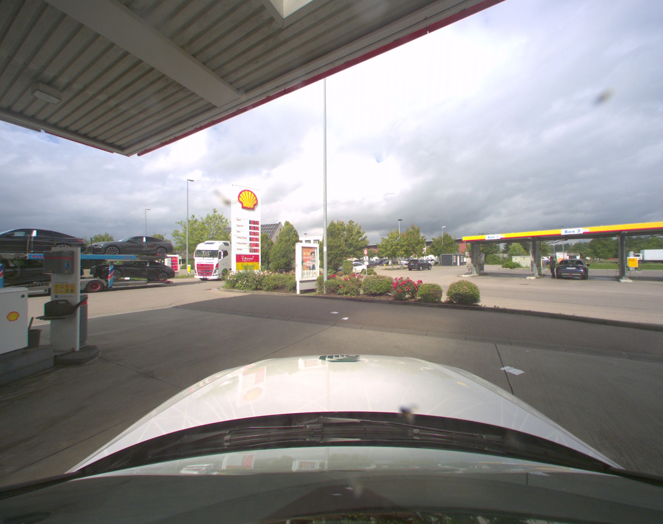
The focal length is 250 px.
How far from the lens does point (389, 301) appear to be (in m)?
9.35

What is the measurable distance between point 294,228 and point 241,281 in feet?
67.0

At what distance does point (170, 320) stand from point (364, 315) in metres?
5.71

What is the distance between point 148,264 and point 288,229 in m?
17.5

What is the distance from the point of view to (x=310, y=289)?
14684mm

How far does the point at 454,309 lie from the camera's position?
790 cm

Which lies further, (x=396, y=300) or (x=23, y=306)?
(x=396, y=300)

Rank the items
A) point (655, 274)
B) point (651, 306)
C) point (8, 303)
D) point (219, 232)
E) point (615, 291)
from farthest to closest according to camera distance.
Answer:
1. point (219, 232)
2. point (655, 274)
3. point (615, 291)
4. point (651, 306)
5. point (8, 303)

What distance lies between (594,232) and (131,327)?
28437 millimetres

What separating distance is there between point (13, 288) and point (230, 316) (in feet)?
15.5

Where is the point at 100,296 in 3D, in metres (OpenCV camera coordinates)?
(-12.88, 1.92, 13.53)

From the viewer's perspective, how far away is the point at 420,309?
7.94 m

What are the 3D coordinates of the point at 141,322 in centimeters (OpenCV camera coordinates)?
(-554, 173, 705)

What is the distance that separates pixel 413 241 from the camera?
41.2 metres

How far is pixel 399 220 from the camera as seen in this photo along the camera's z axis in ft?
136

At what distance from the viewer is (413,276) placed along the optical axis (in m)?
24.3

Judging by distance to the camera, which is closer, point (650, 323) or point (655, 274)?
point (650, 323)

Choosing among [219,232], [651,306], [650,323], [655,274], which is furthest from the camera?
[219,232]

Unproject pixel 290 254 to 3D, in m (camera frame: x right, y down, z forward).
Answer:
(-6.01, -0.80, 32.46)

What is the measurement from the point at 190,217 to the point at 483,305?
7733cm

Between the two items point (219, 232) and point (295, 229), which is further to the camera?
point (219, 232)

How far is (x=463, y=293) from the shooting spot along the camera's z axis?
815 cm

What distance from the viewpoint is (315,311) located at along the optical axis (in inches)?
317
